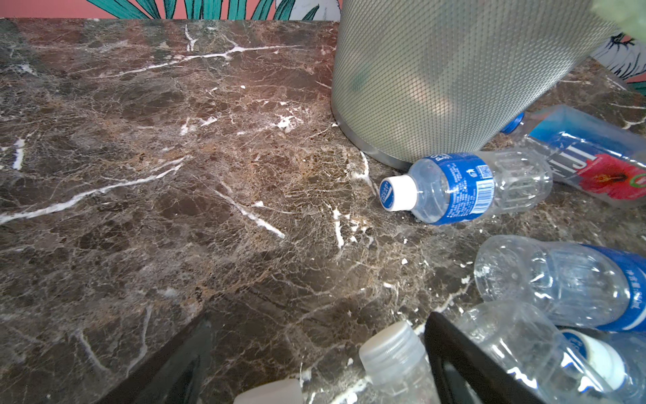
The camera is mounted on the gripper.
Scanning this image right to left, as in Arabic, would you reach the Pocari bottle at 456,187 after or before the centre?
Before.

To come at the Pocari bottle at 456,187 from its side facing the gripper, should you approach it from its left or right, in the camera's view?
Left.

